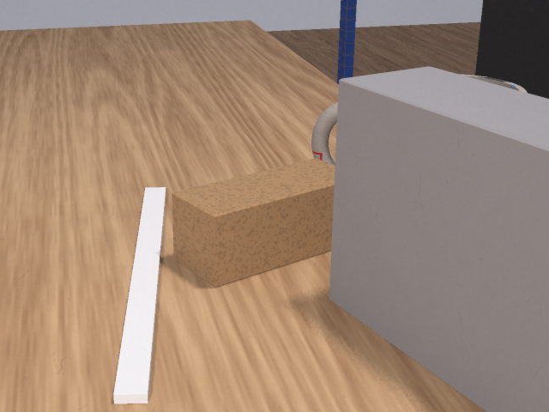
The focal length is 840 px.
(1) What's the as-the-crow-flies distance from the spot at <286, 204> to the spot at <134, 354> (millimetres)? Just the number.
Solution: 121
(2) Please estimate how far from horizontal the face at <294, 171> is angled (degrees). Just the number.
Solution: 0
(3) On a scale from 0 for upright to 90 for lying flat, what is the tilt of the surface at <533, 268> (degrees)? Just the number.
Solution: 0
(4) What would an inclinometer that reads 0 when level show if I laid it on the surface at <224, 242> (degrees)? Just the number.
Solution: 90
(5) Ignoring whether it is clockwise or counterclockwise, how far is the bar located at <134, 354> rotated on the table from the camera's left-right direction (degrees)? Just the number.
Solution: 85
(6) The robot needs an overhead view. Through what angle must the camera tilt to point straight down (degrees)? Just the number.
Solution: 68
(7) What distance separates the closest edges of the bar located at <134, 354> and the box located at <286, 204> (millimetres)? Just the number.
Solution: 7
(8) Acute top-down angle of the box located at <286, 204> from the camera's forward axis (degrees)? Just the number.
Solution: 52
